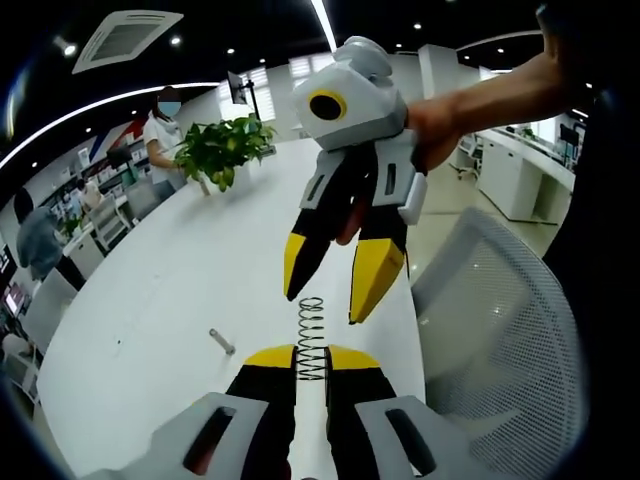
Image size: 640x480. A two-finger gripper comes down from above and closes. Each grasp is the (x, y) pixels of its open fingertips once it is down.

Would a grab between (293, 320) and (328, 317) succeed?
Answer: No

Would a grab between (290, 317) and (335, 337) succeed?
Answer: Yes

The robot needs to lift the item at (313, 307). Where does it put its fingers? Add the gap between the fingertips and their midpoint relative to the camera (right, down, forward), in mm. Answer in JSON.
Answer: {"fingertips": [[289, 343], [329, 307]], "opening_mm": 83, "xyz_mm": [-7, 110, 296]}

